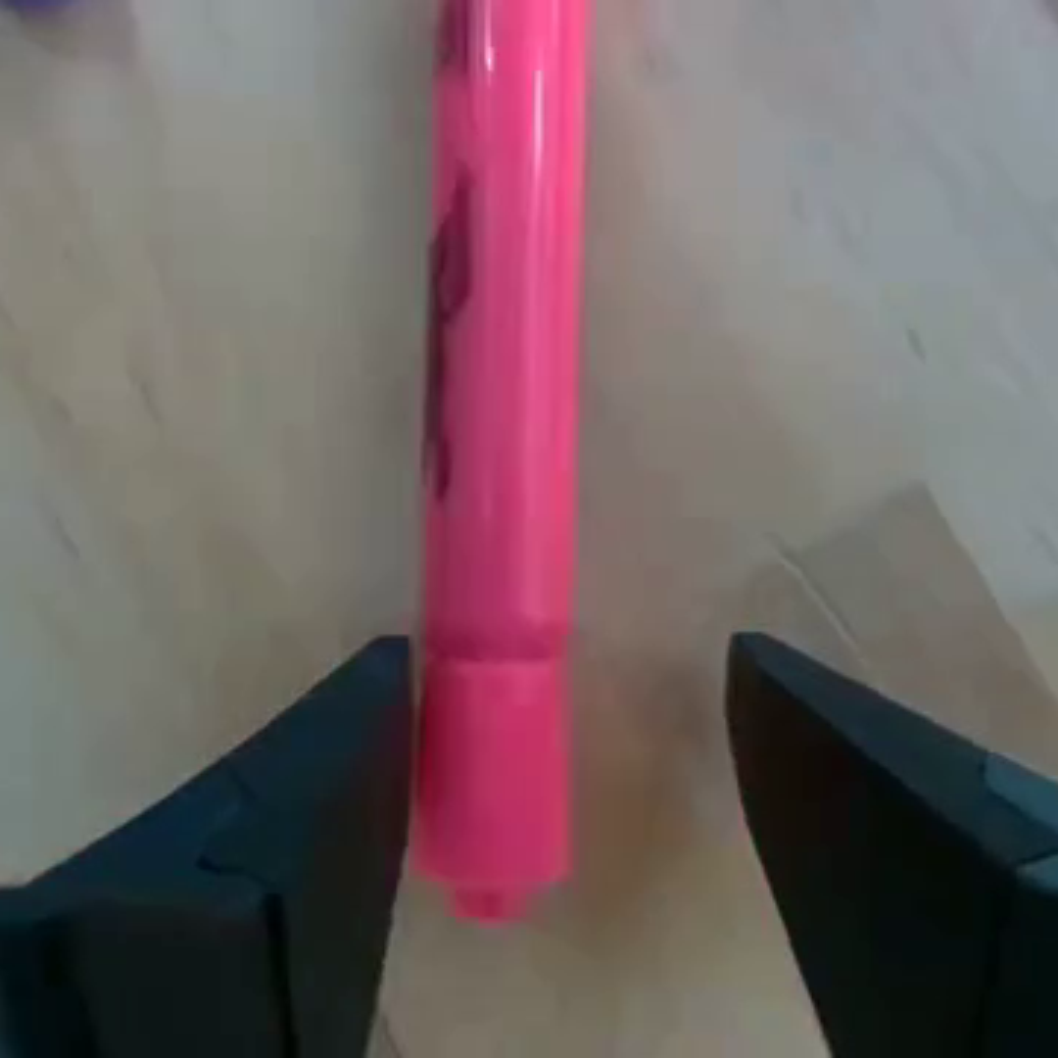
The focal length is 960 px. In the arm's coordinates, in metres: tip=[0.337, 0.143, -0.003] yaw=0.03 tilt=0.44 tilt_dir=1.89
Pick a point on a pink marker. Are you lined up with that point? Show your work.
Pink marker: pixel (504, 442)
Where the gripper would land: (590, 675)
Gap right in the image ≈ -0.009 m
Gap up in the image ≈ 0.027 m
Image right, in the arm's axes = (cos(yaw), sin(yaw)) = (cos(0.03), sin(0.03)) = (1.000, 0.030)
Image up, in the arm's axes = (-sin(yaw), cos(yaw)) = (-0.030, 1.000)
Move = gap right * image right + gap up * image up = -0.009 * (1.000, 0.030) + 0.027 * (-0.030, 1.000) = (-0.010, 0.027) m
New position = tip + move = (0.337, 0.143) + (-0.010, 0.027) = (0.327, 0.170) m
Distance to move = sqrt((-0.010)^2 + 0.027^2) = 0.029 m
Lined up (within 0.02 m)? 0.029 >= 0.02, so no
